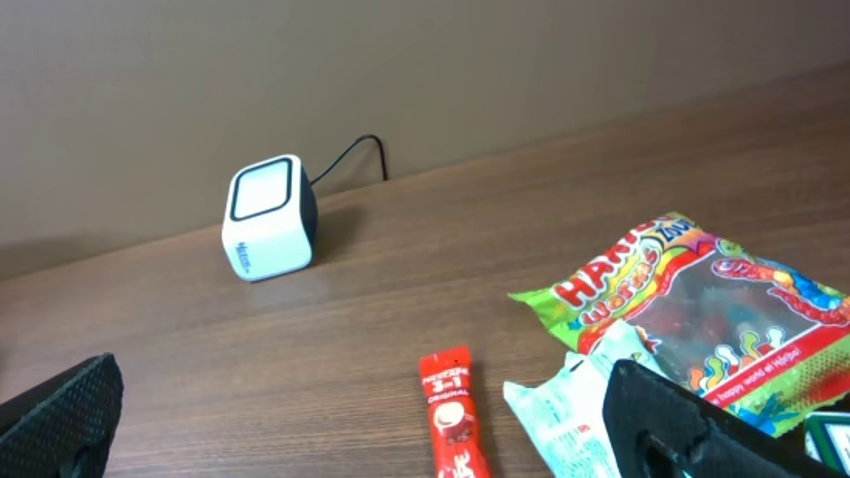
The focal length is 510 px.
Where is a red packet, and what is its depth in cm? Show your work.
Location: (445, 368)
Edges: (428, 419), (474, 411)
Span in the image = sqrt((474 - 428)^2 + (419 - 411)^2) = 47 px
True span ≈ 2.7 cm
Depth = focal length * true span / span in the image = 510 * 2.7 / 47 = 29.3 cm
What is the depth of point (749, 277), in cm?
27.5
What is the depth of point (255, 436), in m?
0.346
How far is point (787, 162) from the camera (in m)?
0.405
